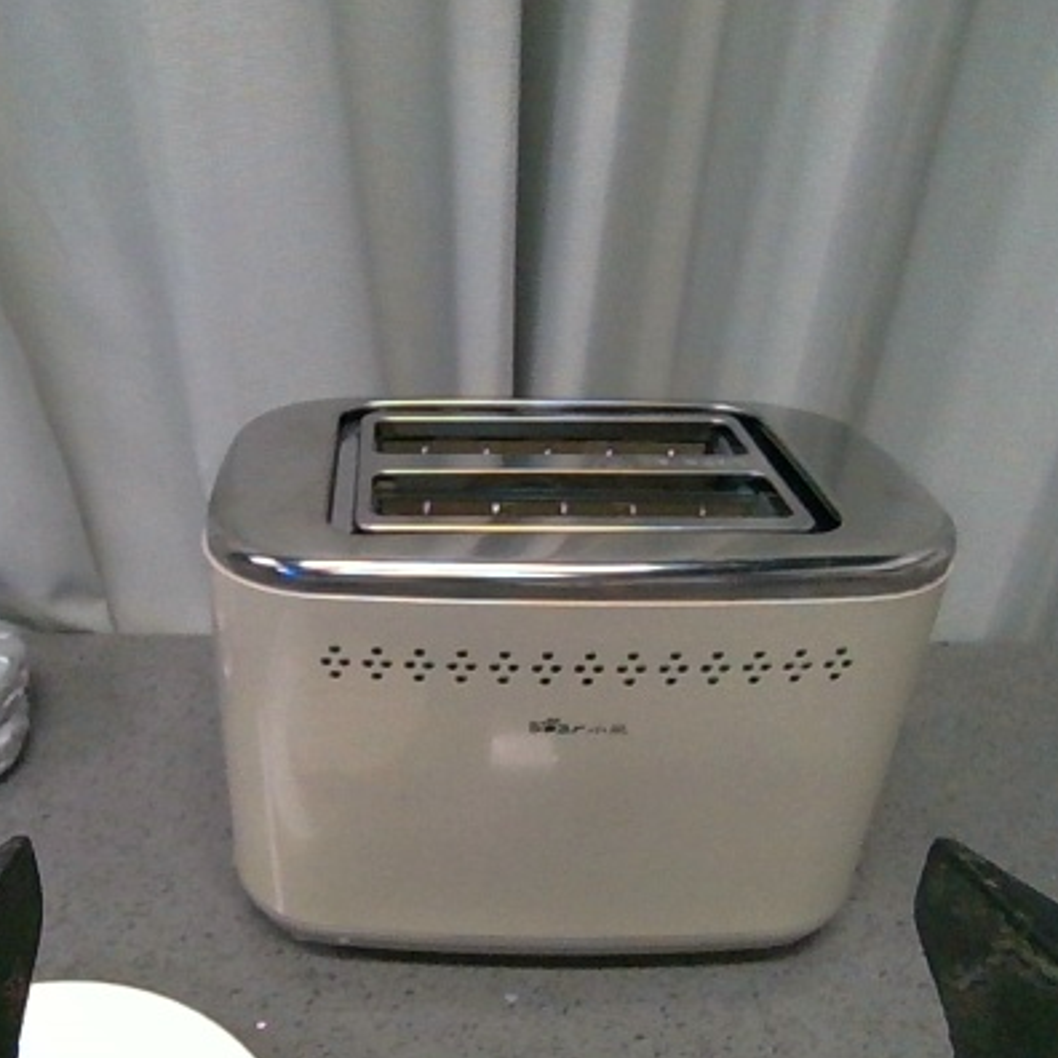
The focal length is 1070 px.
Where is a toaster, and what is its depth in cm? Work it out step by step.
Position in the image: (570, 661)
Endpoints: (220, 672), (912, 682)
Span in pixels = √((912 − 220)² + (682 − 672)²) = 692 px
Physical span ≈ 22.9 cm
Distance = focal length × physical span ÷ span in pixels = 1070 × 22.9 ÷ 692 = 35.4 cm
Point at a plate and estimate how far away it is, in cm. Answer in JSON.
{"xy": [113, 1053], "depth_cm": 36.8}
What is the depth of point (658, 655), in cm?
33.0
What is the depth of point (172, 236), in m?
0.50
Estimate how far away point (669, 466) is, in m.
0.38
